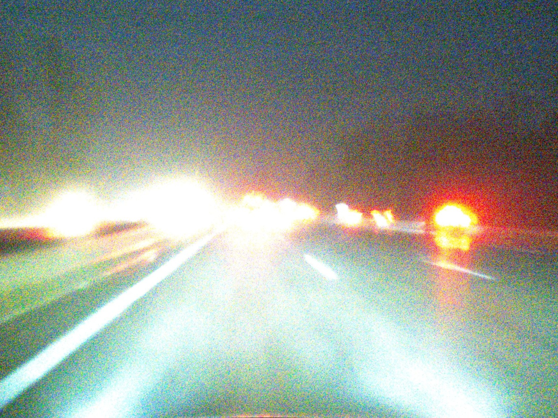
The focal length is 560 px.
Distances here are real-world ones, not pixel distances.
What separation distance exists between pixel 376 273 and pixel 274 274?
8.35ft

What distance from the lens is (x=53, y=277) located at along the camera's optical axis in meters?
9.38

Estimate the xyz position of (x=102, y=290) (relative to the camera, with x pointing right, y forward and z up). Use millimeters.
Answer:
(-3369, 10637, -1475)

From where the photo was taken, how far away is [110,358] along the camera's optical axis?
573cm

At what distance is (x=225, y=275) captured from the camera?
12.7 m

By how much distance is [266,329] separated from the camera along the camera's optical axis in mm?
7284

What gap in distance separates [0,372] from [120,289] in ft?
17.2

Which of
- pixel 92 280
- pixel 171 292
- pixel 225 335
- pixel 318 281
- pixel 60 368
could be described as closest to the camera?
pixel 60 368

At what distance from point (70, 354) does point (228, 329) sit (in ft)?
6.84

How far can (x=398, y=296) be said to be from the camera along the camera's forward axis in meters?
10.3

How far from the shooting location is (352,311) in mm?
8429

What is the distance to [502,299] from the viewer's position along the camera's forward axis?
10.1m

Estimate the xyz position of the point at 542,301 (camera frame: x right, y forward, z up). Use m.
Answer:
(4.53, 9.82, -1.52)

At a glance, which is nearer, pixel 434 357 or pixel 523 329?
pixel 434 357

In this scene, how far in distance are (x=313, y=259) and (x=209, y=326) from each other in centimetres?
979

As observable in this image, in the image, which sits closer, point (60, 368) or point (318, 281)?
point (60, 368)

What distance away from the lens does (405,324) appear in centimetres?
768

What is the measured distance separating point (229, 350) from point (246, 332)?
82 centimetres

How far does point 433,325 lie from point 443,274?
6.42 metres

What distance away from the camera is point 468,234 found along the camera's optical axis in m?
40.1

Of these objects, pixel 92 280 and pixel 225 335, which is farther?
pixel 92 280

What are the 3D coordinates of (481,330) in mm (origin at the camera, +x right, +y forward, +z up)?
(2643, 7430, -1511)

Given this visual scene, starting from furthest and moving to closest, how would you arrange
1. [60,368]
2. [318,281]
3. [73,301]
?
[318,281], [73,301], [60,368]
